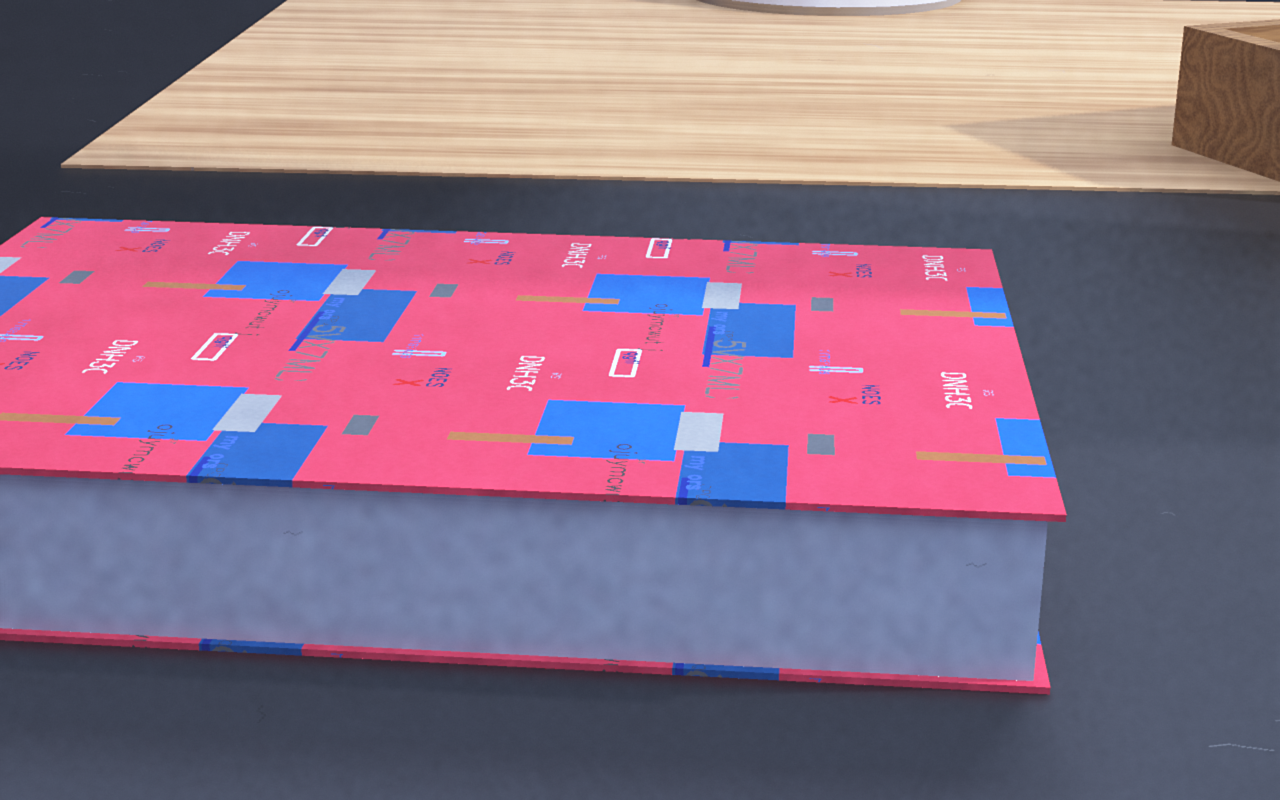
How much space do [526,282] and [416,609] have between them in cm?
9.1

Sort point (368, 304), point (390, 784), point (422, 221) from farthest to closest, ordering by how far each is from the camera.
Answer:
point (422, 221)
point (368, 304)
point (390, 784)

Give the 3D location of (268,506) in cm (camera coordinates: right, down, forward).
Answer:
(-4.8, 1.4, 25.8)

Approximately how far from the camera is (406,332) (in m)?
0.31

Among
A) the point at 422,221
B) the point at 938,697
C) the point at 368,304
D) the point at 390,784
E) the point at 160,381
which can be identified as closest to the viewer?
the point at 390,784

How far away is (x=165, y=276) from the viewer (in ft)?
1.11

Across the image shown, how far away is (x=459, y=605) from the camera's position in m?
0.26

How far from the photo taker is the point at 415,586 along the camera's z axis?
261mm

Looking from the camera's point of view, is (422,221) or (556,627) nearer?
(556,627)

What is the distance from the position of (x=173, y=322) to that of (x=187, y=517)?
64mm

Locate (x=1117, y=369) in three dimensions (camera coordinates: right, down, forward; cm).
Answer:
(9.1, -0.6, 37.6)

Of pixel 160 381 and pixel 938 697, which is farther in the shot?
pixel 160 381

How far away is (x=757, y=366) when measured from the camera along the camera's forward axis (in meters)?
0.30

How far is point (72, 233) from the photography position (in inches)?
14.34

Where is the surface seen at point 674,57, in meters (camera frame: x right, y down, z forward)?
(0.012, -0.115, 0.667)

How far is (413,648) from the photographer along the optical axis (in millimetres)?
264

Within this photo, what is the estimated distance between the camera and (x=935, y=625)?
0.839 ft

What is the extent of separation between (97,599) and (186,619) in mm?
12

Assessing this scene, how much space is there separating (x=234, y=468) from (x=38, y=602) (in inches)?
1.35

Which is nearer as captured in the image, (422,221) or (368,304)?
(368,304)

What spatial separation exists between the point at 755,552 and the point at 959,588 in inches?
1.04

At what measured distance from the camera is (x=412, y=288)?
1.096 ft

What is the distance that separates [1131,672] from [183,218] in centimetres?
28.3
